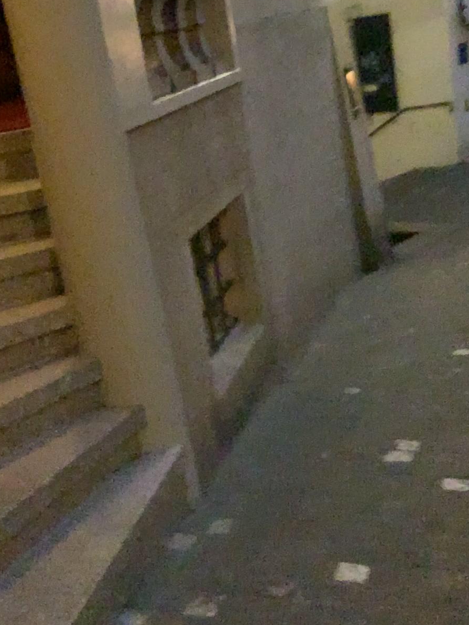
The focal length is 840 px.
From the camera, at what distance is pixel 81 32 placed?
244cm

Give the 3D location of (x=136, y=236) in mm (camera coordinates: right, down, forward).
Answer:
(-319, -247, 2714)

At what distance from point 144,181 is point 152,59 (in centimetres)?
50

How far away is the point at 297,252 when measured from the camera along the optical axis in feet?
15.9

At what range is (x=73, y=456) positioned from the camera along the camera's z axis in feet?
8.64

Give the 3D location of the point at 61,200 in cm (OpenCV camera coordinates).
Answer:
(-56, -36, 268)

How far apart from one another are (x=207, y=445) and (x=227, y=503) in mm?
228

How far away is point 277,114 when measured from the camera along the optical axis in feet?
14.9

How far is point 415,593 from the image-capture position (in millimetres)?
2413

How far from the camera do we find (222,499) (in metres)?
3.09

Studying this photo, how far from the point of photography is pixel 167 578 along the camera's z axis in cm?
262

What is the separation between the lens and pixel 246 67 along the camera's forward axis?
403cm

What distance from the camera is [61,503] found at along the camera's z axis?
8.59ft

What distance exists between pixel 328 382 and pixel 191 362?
52.4 inches

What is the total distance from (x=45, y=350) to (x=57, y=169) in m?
0.64

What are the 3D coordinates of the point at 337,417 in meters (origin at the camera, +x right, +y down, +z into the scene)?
(0.45, 0.46, 3.77)
